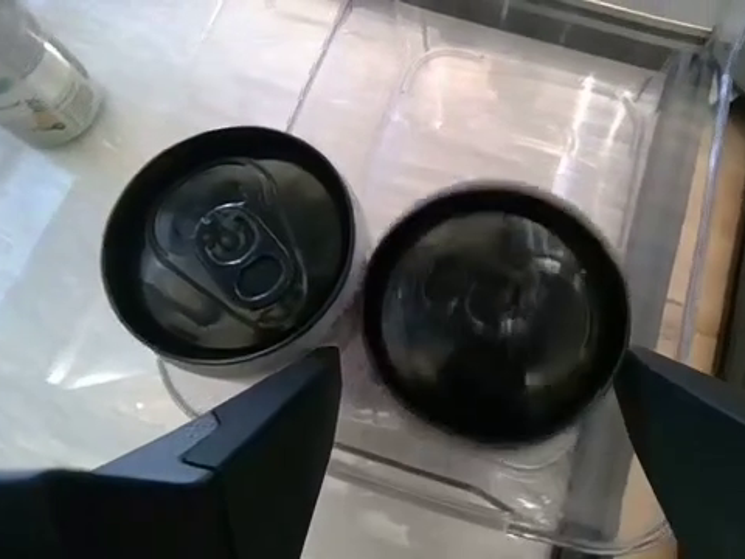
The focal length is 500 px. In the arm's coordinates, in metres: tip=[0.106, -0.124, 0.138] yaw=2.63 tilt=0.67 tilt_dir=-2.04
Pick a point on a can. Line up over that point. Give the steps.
Can: at (3, 64)
Going straight down, the gripper lands at: (467, 408)
Error right in the picture ≈ -0.225 m
Error up in the picture ≈ 0.157 m
Picture right, in the arm's axes = (cos(yaw), sin(yaw)) = (cos(2.63), sin(2.63)) = (-0.872, 0.490)
Picture up, in the arm's axes = (-sin(yaw), cos(yaw)) = (-0.490, -0.872)
Move = error right × picture right + error up × picture up = -0.225 × (-0.872, 0.490) + 0.157 × (-0.490, -0.872) = (0.119, -0.247) m
Goal = tip + move = (0.106, -0.124) + (0.119, -0.247) = (0.225, -0.371) m
Length of the move = √(0.119² + (-0.247)²) = 0.274 m
Lined up before moving (within 0.02 m)? 0.274 ≥ 0.02, so no
